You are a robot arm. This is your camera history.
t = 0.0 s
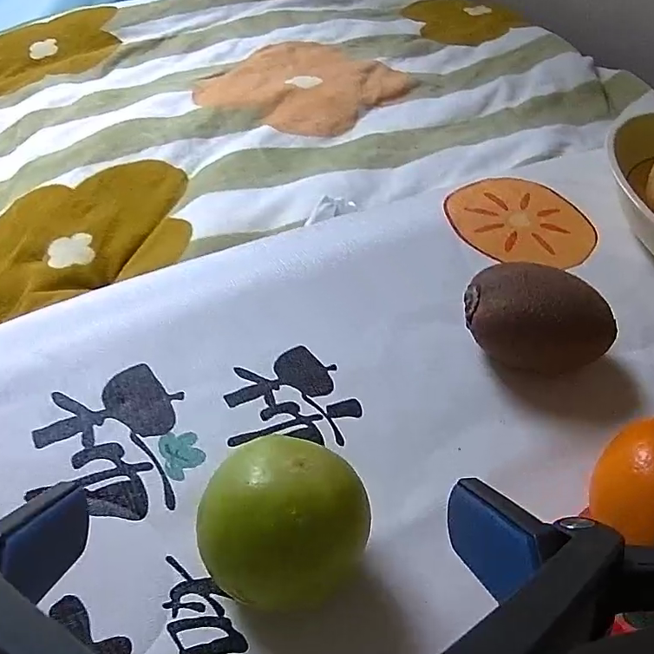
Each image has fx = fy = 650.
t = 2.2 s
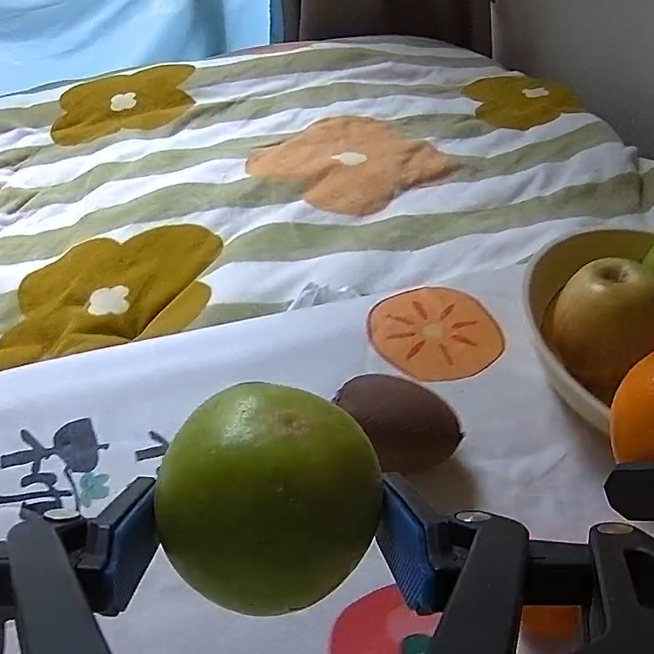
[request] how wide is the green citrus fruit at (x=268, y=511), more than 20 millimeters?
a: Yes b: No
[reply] a
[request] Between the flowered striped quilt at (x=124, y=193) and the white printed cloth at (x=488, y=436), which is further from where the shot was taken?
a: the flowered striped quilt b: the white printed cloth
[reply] a
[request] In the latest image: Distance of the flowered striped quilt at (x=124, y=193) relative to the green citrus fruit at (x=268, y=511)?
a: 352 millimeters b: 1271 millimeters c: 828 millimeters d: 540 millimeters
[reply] c
